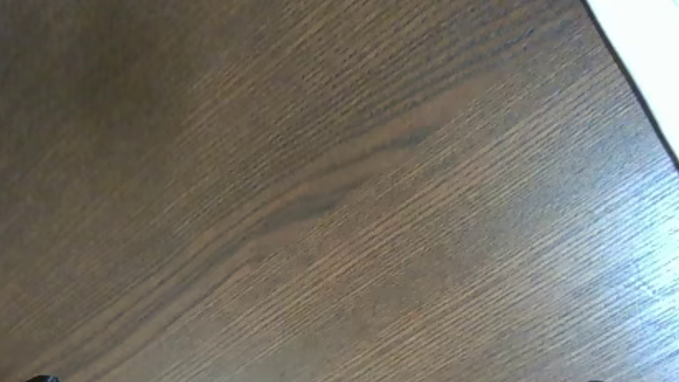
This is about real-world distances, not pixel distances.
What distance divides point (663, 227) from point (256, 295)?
0.19 meters

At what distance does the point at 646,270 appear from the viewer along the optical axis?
0.24m

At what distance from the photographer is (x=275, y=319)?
0.875 ft

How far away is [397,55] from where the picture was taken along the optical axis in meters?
0.24

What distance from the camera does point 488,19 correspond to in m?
0.23

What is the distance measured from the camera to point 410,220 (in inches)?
9.86

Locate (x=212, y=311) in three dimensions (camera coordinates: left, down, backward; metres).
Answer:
(0.065, 0.062, -0.269)

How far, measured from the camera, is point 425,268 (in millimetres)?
254

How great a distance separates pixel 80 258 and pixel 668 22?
0.29 meters

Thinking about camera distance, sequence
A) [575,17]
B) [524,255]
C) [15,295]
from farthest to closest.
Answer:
1. [15,295]
2. [524,255]
3. [575,17]

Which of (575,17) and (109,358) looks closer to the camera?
(575,17)

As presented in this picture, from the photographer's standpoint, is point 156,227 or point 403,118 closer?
point 403,118

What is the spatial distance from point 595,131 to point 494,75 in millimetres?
50

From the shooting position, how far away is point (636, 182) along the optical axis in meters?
0.24

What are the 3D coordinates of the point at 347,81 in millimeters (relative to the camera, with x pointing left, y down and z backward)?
(-3, -48, -241)

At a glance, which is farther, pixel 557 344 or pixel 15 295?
pixel 15 295

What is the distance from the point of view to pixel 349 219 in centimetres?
25.3

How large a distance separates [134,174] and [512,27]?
18.6 cm

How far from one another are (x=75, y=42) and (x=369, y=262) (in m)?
0.17

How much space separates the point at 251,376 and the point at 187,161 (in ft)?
0.38

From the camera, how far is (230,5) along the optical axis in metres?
0.24

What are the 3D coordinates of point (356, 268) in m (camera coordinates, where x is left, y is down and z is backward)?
(-0.008, 0.037, -0.257)

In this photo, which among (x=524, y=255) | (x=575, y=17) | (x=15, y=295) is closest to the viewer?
(x=575, y=17)
